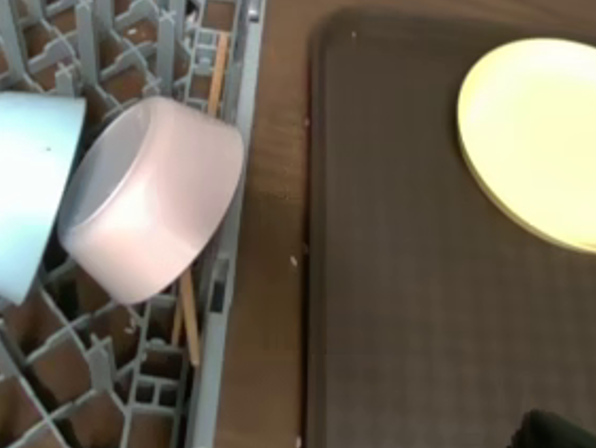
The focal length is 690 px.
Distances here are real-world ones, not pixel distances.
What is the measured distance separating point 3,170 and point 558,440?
28.1 cm

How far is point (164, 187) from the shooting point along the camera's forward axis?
330 mm

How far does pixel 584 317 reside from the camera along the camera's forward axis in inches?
19.25

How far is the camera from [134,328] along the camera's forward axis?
0.415 metres

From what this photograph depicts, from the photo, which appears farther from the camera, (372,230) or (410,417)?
(372,230)

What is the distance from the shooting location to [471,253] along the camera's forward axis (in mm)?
494

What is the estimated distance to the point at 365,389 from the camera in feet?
1.427

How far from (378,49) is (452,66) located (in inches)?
2.37

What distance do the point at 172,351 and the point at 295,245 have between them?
114 millimetres

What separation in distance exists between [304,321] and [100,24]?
0.261m

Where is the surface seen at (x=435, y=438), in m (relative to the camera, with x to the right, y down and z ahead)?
(0.080, 0.127, 0.430)

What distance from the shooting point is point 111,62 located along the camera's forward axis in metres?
0.493

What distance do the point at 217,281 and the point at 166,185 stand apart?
0.188 ft

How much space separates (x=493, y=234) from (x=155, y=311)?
0.242 metres

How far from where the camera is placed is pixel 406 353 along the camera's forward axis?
45.1 cm

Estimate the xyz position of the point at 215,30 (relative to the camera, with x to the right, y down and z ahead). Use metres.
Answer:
(-0.064, -0.147, 0.517)

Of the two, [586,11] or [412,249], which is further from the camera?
[586,11]

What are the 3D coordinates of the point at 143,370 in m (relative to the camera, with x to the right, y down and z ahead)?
(-0.092, 0.086, 0.401)

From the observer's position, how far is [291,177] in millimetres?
493

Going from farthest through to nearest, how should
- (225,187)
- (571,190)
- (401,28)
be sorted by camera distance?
(401,28) → (571,190) → (225,187)

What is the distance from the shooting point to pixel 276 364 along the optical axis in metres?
0.431

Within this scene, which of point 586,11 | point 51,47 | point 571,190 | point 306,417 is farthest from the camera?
point 586,11
